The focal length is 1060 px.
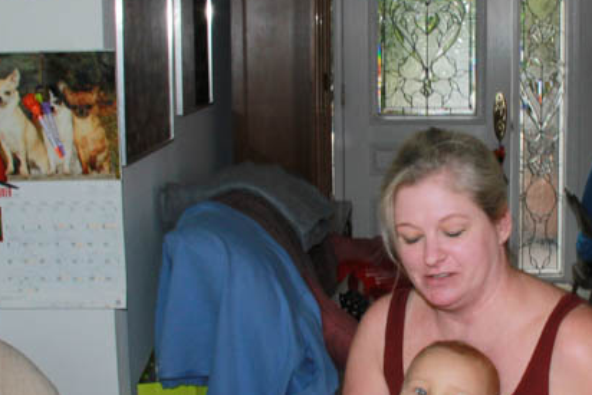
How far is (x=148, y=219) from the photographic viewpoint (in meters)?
3.23

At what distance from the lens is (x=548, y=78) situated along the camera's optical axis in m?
6.51

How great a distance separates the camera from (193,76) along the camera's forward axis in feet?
12.7

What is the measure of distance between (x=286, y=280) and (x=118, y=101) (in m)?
0.67

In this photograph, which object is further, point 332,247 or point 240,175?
point 332,247

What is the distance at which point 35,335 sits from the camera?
293 centimetres

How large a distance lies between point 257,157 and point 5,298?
65.5 inches

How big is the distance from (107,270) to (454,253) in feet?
4.66

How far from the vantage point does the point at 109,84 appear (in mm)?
2830

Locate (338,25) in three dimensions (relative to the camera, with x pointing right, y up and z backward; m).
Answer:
(0.26, 1.04, -6.49)

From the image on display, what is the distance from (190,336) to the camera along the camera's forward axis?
9.53ft

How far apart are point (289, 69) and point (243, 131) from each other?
0.31 m

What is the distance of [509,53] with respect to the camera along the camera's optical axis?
253 inches

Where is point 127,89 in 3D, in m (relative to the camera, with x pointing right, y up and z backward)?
(-0.45, 0.29, -2.97)

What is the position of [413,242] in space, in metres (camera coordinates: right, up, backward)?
(0.19, -0.07, -1.70)

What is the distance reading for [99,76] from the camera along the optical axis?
9.26 feet

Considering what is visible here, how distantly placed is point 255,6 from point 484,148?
266 centimetres

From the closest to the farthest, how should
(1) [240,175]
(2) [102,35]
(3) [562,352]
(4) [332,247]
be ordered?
(3) [562,352], (2) [102,35], (1) [240,175], (4) [332,247]

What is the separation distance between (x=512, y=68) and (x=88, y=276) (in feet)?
13.6

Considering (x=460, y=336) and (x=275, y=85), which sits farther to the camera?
(x=275, y=85)

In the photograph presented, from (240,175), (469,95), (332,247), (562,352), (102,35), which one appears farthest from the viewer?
(469,95)

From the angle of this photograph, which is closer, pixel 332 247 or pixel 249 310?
pixel 249 310

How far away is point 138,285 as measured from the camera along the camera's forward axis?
3092mm
